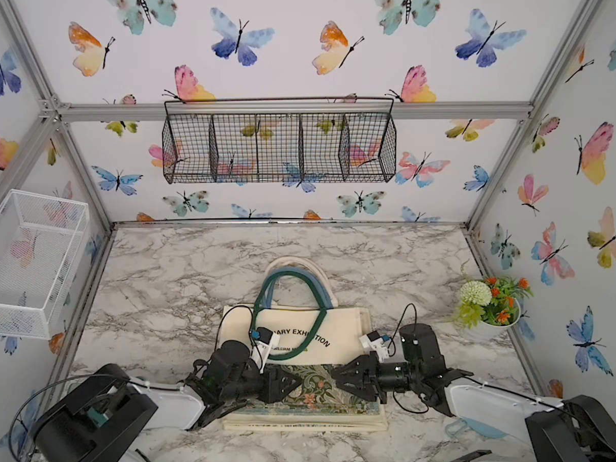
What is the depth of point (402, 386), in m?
0.750
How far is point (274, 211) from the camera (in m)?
1.264
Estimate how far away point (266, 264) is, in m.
1.128
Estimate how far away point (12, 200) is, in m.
0.765
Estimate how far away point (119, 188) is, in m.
1.170
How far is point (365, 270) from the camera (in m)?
1.128
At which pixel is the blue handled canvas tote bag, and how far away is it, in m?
(270, 290), 1.036 m
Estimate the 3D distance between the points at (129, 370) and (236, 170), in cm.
61.3
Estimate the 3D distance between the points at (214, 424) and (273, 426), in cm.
13.1
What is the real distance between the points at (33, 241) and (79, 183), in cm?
24.8
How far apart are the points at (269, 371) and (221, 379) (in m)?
0.112
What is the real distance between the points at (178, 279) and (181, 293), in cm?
5.4
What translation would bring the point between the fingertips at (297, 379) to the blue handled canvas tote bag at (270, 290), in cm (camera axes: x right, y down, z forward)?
-6.0, -18.2, 19.0
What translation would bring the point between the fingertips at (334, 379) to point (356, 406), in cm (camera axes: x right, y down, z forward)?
4.6, 5.5, -1.2
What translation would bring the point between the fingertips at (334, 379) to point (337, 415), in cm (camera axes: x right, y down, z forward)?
0.9, 8.5, 1.9
